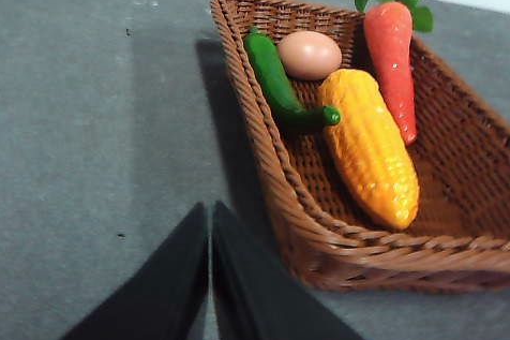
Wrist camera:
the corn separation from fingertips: 20.2 cm
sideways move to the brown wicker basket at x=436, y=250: 10.1 cm to the right
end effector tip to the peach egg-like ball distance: 31.7 cm
